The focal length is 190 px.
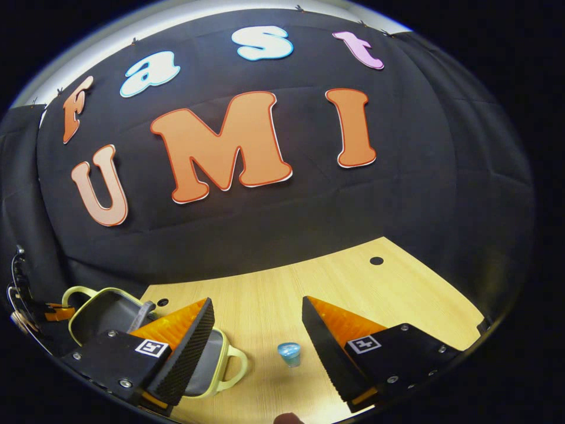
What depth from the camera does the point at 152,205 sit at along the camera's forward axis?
47.4 centimetres

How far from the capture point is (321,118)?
47.5cm

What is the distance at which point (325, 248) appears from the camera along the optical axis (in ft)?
2.25

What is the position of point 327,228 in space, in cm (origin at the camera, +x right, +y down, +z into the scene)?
(15.9, 6.5, 64.5)

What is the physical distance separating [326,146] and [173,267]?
70.5 centimetres

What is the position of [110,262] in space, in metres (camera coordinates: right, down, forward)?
(-0.703, 0.241, 0.509)

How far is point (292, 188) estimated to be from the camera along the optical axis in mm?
550

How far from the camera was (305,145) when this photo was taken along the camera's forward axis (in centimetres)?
50.1

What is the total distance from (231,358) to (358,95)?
0.91 m

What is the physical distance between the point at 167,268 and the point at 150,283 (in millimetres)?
157

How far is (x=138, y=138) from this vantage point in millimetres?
383

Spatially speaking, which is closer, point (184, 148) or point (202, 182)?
point (184, 148)

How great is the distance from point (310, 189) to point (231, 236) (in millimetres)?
298

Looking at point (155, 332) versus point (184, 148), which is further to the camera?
point (184, 148)

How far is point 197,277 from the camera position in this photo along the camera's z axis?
2.085 feet

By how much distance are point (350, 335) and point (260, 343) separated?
1.390ft

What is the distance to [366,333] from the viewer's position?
0.08m

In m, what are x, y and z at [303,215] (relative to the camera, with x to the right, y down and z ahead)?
(0.069, 0.011, 0.599)

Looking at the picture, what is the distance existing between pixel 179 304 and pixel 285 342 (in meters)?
0.41

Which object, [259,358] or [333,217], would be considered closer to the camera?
[259,358]

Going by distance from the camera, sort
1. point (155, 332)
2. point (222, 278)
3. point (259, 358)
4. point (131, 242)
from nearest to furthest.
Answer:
point (155, 332)
point (259, 358)
point (131, 242)
point (222, 278)

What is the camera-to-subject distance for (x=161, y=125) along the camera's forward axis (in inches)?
15.18

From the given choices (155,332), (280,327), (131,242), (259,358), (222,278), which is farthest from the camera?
(222,278)
